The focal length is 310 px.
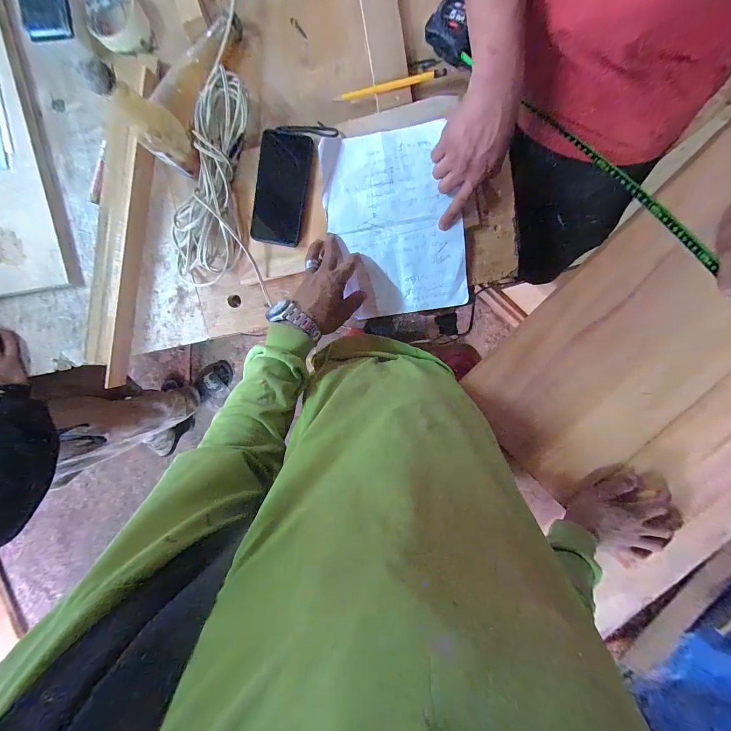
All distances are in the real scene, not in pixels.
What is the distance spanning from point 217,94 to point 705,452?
0.918 metres

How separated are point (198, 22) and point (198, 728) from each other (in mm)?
778

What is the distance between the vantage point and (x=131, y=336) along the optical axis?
542 mm

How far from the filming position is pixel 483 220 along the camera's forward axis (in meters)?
0.511

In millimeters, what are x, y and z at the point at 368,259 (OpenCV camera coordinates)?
(6, -171, 503)

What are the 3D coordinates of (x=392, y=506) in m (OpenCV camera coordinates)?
(0.016, 0.085, 0.188)

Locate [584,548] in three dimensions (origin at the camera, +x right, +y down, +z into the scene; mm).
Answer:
(305, 255, 434)

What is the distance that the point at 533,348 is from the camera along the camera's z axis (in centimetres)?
47.6

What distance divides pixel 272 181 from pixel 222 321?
0.792ft

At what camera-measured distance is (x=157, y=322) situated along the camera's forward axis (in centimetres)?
54.5

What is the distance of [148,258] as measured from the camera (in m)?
0.532

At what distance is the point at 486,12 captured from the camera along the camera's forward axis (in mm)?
336

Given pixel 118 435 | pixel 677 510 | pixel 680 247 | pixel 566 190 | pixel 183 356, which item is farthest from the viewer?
pixel 183 356

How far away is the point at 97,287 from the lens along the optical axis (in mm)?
532

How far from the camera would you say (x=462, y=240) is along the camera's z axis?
49.9cm

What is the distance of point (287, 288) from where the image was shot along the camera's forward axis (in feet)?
1.756

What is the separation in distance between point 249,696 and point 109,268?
2.068 ft

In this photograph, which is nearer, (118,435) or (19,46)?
(19,46)

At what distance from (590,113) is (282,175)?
0.457 metres

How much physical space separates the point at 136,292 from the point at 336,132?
1.388 ft

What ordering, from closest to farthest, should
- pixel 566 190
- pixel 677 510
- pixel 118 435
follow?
pixel 677 510
pixel 566 190
pixel 118 435

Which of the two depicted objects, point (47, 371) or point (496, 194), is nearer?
point (496, 194)
